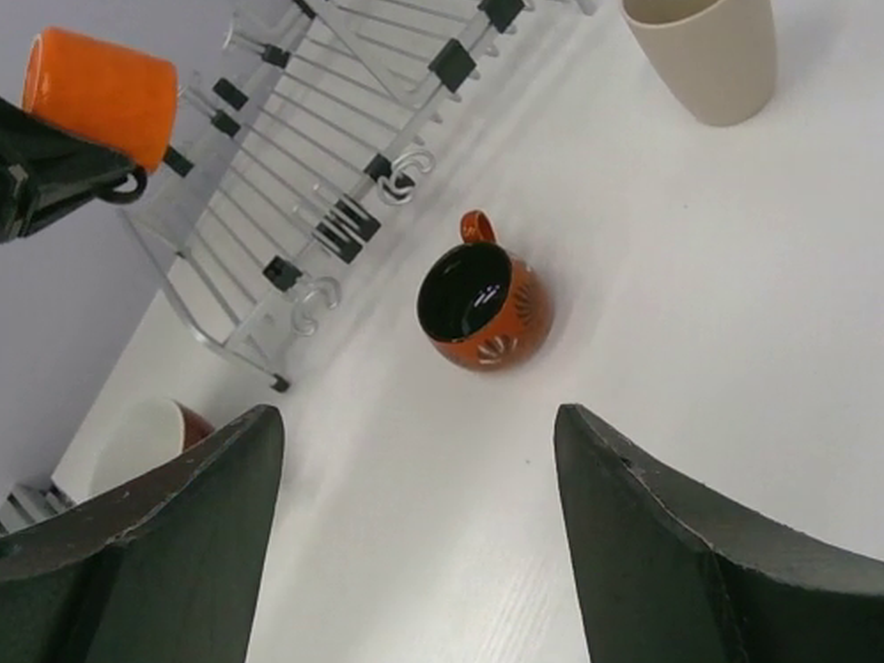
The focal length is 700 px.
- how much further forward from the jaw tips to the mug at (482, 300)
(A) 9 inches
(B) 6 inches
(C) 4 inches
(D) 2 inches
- A
